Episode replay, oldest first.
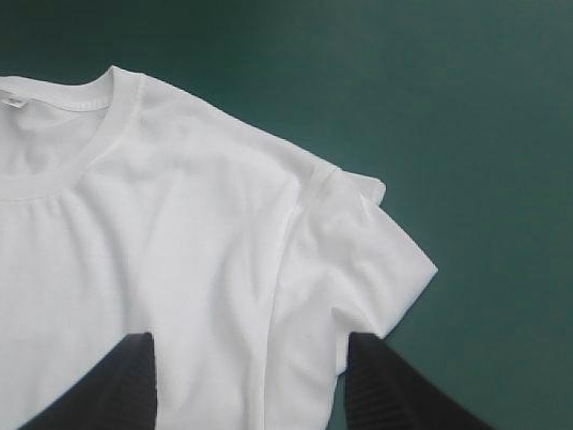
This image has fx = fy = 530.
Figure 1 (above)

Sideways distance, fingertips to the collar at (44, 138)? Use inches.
6.1 inches to the left
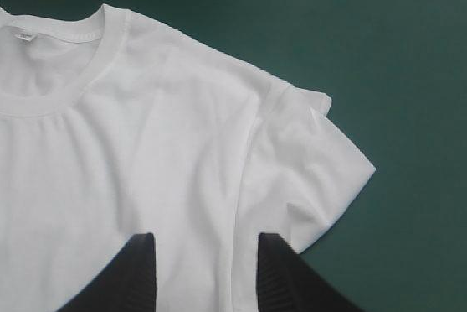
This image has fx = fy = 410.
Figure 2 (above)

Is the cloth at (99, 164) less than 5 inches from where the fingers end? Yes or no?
No
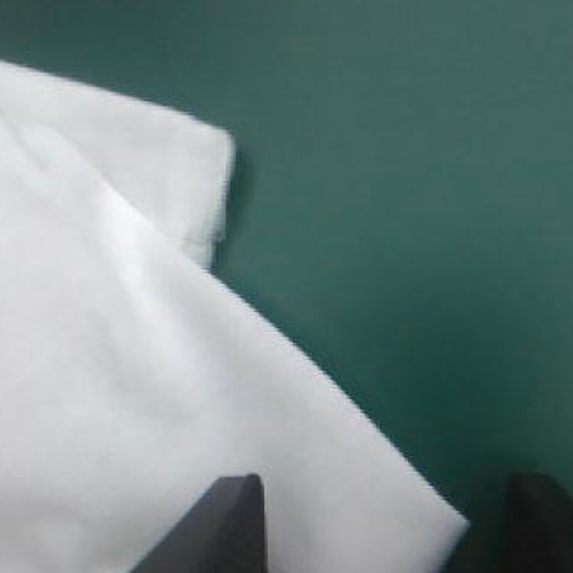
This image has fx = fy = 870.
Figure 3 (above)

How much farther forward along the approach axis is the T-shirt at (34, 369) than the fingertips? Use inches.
~0.7 inches
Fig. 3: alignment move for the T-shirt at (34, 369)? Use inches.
2.0 inches to the left, 0.7 inches up
